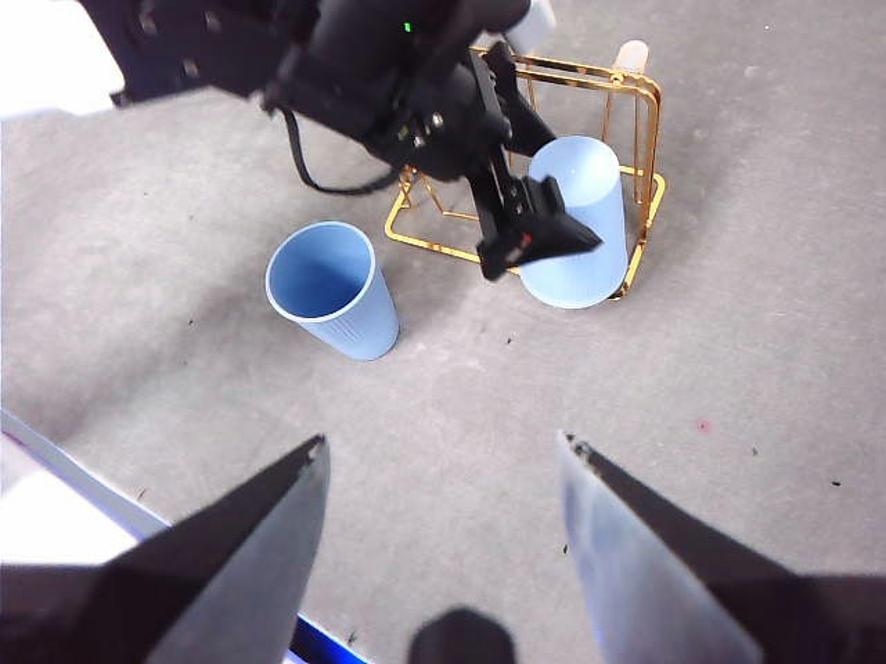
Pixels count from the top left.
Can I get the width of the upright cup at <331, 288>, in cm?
10.9
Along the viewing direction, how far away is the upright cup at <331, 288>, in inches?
20.4
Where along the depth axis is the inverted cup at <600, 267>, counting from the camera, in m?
0.429
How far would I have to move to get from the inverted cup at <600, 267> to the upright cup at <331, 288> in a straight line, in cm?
22.2
